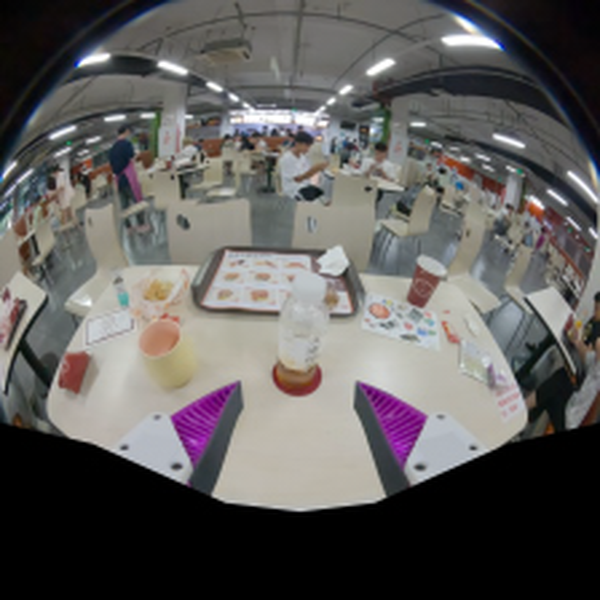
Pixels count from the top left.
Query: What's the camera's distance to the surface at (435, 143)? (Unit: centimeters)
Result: around 544.1 cm
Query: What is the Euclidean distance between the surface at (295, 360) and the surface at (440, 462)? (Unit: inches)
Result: around 10.8 in
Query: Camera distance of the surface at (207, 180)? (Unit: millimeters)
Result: around 2918 mm
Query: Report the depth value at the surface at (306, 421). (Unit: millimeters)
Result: around 344 mm
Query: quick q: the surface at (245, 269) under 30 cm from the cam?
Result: no
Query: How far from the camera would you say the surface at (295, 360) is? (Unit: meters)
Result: around 0.325 m
